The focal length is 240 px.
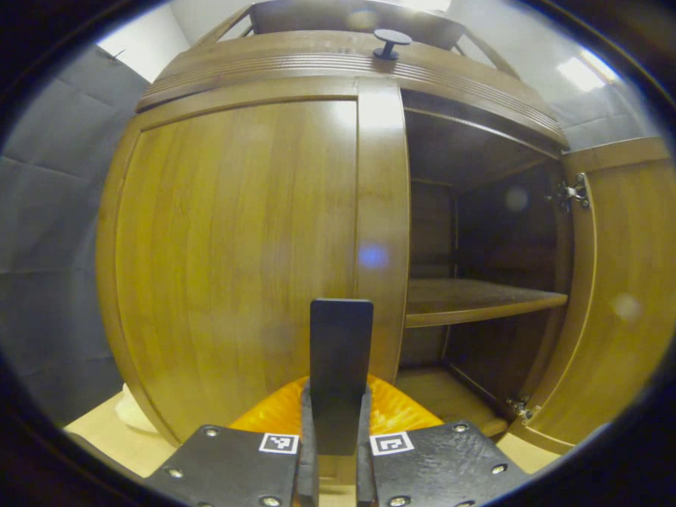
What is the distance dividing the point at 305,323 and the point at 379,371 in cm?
6.5

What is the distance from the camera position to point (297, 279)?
0.161m

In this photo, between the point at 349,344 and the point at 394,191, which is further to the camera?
the point at 394,191

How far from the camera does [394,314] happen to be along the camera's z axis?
6.00 inches

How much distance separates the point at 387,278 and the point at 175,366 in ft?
0.658

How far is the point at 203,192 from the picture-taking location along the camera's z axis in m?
0.161

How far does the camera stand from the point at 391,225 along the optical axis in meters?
0.160

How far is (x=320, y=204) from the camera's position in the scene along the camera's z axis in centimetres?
16.4

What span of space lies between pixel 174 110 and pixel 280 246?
204 millimetres

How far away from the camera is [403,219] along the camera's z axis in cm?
16.0

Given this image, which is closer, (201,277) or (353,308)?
(353,308)

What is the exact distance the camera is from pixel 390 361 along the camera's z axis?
0.149 m

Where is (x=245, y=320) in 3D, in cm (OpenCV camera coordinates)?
(-6.7, 5.6, 15.8)

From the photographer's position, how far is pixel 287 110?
0.164m

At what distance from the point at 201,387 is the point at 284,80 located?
1.080 feet

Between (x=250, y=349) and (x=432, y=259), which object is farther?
(x=432, y=259)

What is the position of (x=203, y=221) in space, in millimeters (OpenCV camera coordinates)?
(-102, -28, 160)

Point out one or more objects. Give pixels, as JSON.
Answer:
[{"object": "small dark knob", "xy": [391, 40]}]
